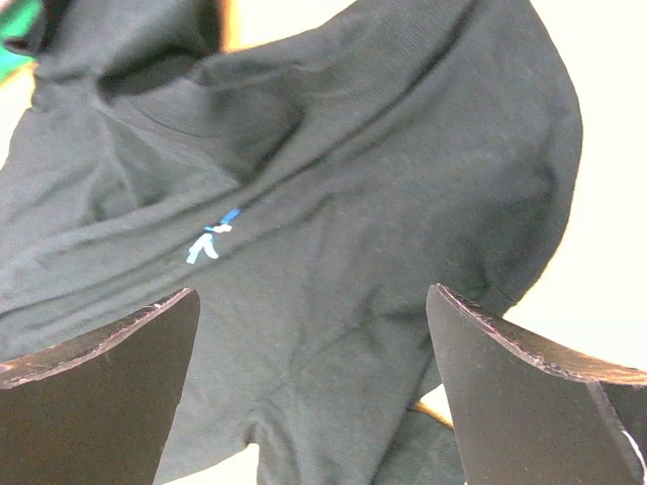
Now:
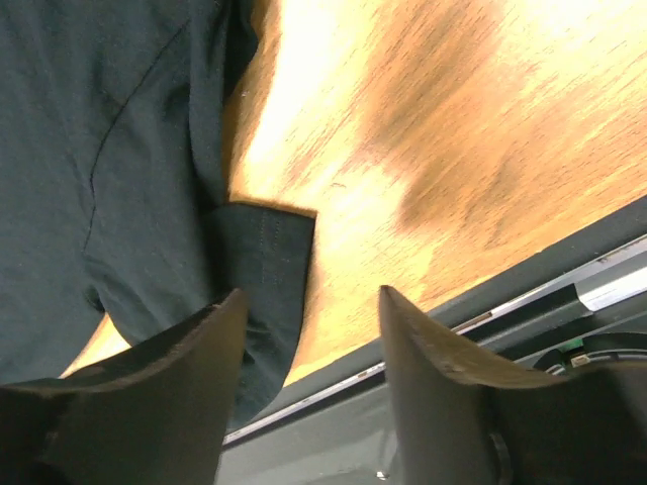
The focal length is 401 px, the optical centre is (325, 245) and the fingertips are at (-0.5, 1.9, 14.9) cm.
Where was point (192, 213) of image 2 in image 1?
[401, 415]
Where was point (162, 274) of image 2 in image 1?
[341, 445]
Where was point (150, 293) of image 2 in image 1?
[314, 454]
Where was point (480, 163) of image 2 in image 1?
out of view
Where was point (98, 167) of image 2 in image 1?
[330, 348]
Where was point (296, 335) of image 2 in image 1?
out of view
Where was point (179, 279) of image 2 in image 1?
[354, 456]
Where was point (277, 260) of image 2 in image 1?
[438, 471]
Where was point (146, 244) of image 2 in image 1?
[342, 418]
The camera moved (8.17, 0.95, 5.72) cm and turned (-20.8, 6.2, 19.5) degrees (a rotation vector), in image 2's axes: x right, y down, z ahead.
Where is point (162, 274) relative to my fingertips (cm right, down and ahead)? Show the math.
In image 1: (341, 445)
Lens distortion: small
Without the rotation = (341, 445) rotated by (20.8, -6.2, -19.5) degrees = (334, 279)
Disparity in x = 334 - 162 = 172 px
Pixels from centre = 334 - 325 = 9 px
Depth = (focal length · move right - pixels from centre · move ahead) / disparity = (401 · 8.17 - 9 · 5.72) / 172 = (3276.17 - 51.48) / 172 = 3224.69 / 172 = 18.7 cm
Right of the camera = (x - centre x) · depth / focal length = (162 - 325) · 18.7 / 401 = -7.6 cm
Down from the camera = (y - centre y) · depth / focal length = (274 - 245) · 18.7 / 401 = 1.4 cm
Offset = (right, down, depth) - fingertips = (-7.6, 1.4, 18.7) - (-0.5, 1.9, 14.9) = (-7.1, -0.5, 3.8) cm
Would closing now pinch that exact spot? no
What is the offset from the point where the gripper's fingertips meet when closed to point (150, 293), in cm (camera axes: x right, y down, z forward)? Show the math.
In image 1: (314, 454)
Lens distortion: small
Without the rotation = (314, 454) rotated by (20.8, -6.2, -19.5) degrees = (314, 294)
Disparity in x = 314 - 150 = 164 px
Pixels from centre = 314 - 325 = -11 px
Depth = (focal length · move right - pixels from centre · move ahead) / disparity = (401 · 8.17 - (-11) · 5.72) / 164 = (3276.17 - (-62.92)) / 164 = 3339.09 / 164 = 20.4 cm
Right of the camera = (x - centre x) · depth / focal length = (150 - 325) · 20.4 / 401 = -8.9 cm
Down from the camera = (y - centre y) · depth / focal length = (293 - 245) · 20.4 / 401 = 2.4 cm
Offset = (right, down, depth) - fingertips = (-8.9, 2.4, 20.4) - (-0.5, 1.9, 14.9) = (-8.4, 0.5, 5.5) cm
Would closing now pinch that exact spot? no
